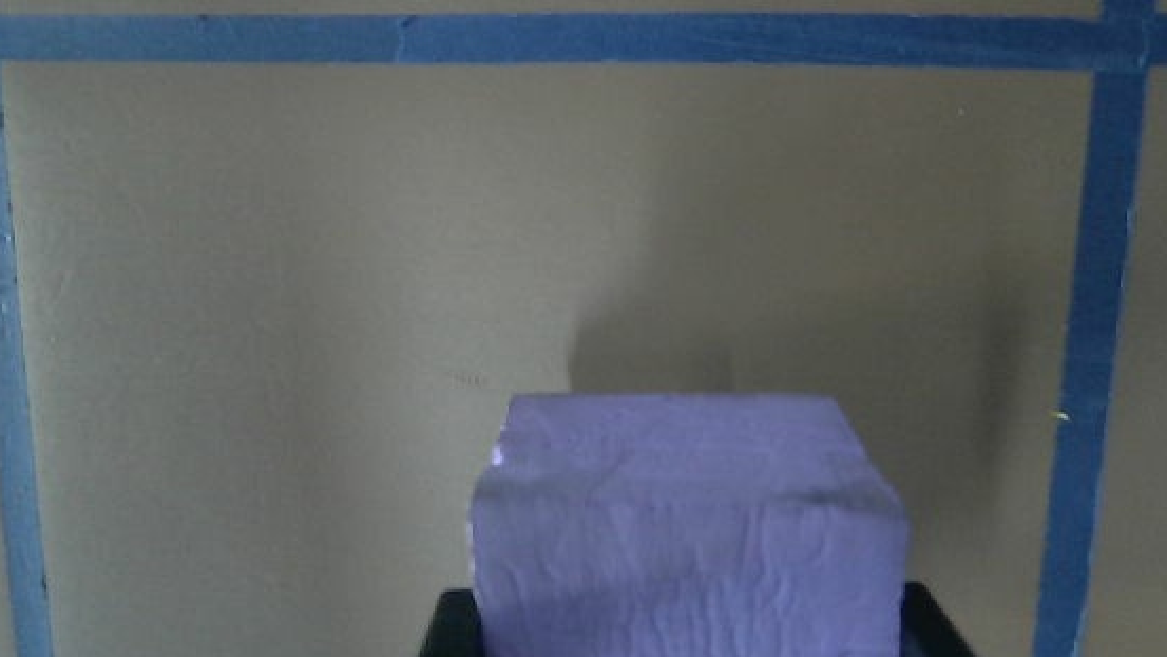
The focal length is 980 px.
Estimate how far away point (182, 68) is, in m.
0.209
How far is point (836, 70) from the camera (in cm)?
19.3
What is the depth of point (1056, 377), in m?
0.199
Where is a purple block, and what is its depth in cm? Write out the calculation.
Location: (691, 586)
Edges: (475, 586), (902, 586)
Apparent size = 902 − 475 = 427 px
Physical size ≈ 5.9 cm
Distance from the camera = focal length × physical size / apparent size = 980 × 5.9 / 427 = 13.5 cm
